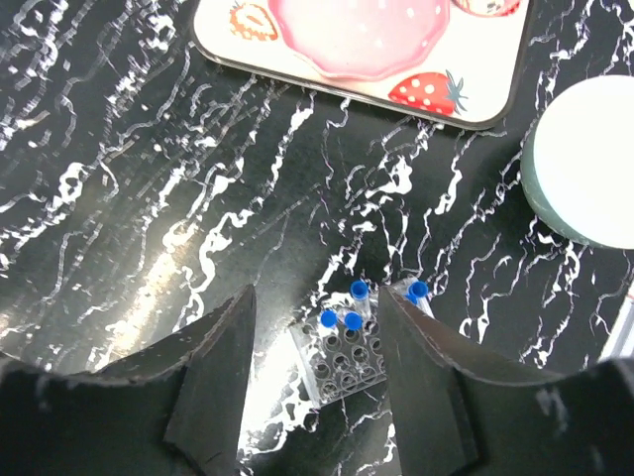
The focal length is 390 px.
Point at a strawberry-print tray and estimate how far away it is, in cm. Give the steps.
Pixel: (439, 59)
Endpoints: (223, 64), (518, 64)
Size in the image = 518 - 223 = 295 px
Physical size ~ 31.3 cm
Distance = focal length * physical size / size in the image = 390 * 31.3 / 295 = 41.4 cm
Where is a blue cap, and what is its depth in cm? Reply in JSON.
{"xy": [353, 321], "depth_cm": 30.4}
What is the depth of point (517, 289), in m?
0.392
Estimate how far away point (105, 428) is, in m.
0.050
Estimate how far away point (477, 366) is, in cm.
7.2
